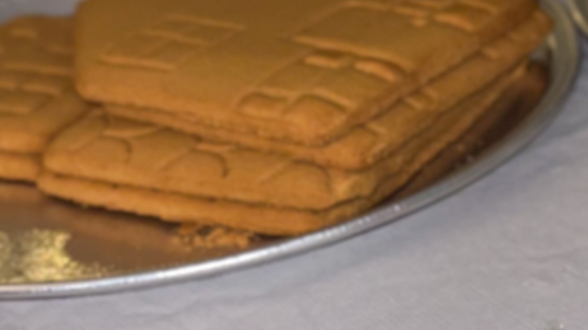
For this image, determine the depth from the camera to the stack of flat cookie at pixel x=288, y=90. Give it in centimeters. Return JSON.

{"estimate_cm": 68.3}

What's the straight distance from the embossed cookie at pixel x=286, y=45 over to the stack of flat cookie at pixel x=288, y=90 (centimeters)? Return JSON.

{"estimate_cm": 3.4}

